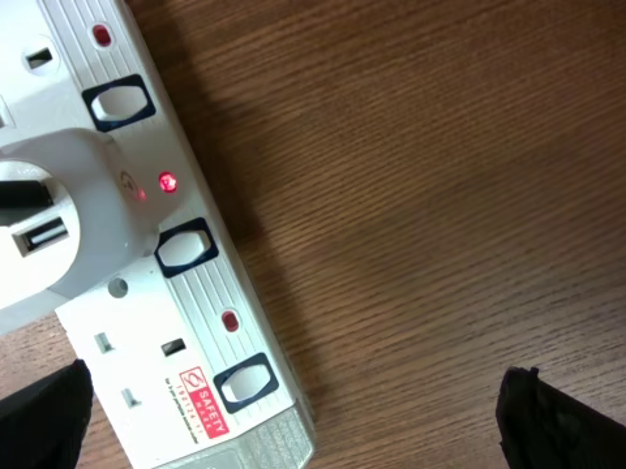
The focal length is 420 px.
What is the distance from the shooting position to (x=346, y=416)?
0.18 m

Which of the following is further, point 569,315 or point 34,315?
point 569,315

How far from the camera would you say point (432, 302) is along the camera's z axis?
0.562 ft

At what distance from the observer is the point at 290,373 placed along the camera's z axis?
167 millimetres

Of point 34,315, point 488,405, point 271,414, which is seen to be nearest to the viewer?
point 34,315

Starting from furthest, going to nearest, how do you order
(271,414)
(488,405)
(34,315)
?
(488,405), (271,414), (34,315)

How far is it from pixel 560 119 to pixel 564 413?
126mm

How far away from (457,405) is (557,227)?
0.08 metres

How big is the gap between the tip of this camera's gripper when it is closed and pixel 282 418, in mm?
71

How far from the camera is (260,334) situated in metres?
0.15

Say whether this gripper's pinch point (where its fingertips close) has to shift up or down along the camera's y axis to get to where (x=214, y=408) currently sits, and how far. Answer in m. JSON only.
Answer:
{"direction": "down", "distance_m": 0.028}

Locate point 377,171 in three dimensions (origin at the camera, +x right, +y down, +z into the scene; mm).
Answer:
(25, -24, 165)

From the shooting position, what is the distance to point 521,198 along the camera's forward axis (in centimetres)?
16.7

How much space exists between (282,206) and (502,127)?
89 mm

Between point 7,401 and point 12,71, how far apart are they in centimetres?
11.5

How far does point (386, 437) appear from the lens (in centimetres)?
17.8

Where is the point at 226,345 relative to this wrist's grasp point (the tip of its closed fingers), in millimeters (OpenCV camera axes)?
(-27, 5, 55)

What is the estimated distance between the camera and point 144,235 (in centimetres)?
12.4

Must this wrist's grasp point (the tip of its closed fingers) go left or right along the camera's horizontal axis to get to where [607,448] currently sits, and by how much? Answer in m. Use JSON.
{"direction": "right", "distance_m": 0.048}

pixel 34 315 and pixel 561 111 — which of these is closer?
pixel 34 315

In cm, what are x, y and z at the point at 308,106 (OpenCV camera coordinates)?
(-0.2, -4.9, 16.2)

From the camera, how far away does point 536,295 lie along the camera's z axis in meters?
0.17

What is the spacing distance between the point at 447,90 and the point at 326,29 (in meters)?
0.05

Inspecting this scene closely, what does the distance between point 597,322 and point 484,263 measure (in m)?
0.05

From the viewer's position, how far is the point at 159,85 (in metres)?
0.15

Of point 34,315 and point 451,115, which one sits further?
point 451,115

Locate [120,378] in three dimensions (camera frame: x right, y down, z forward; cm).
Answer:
(-6.9, 5.2, 14.9)
